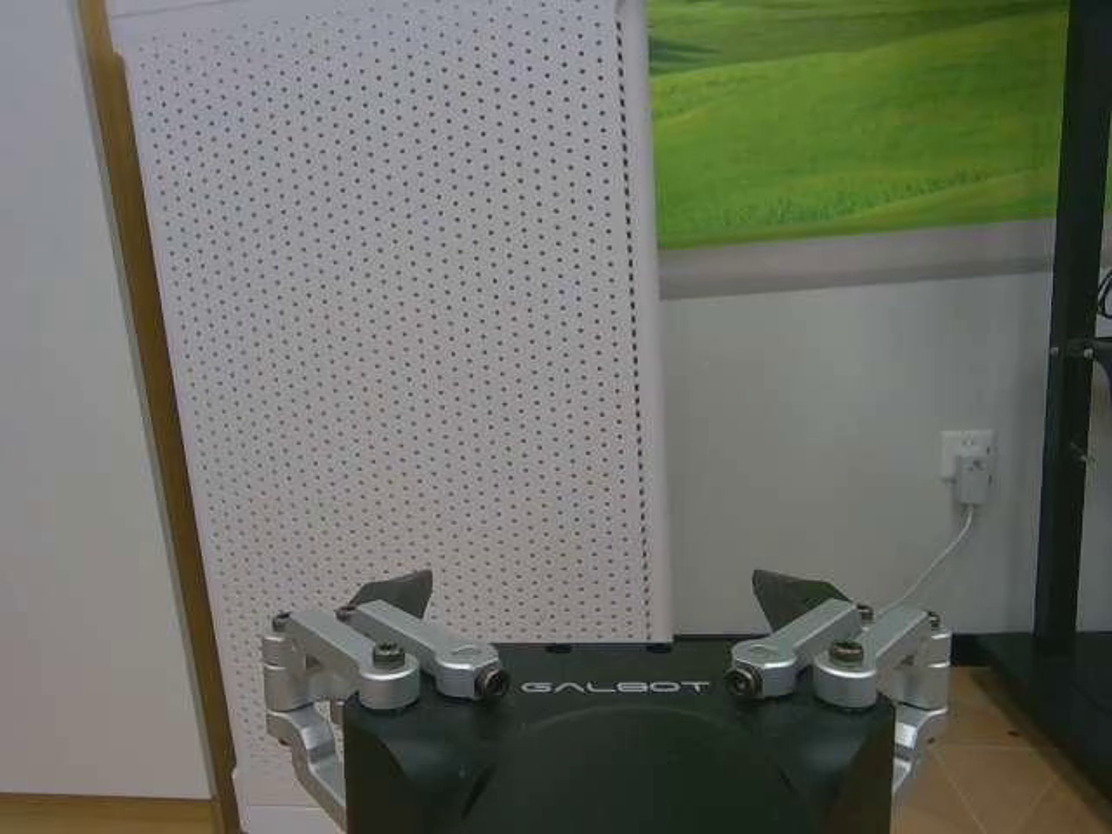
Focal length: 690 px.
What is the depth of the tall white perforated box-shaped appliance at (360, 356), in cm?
76.2
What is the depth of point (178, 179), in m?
0.714
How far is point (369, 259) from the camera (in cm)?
70.6
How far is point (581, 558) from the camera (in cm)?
74.0
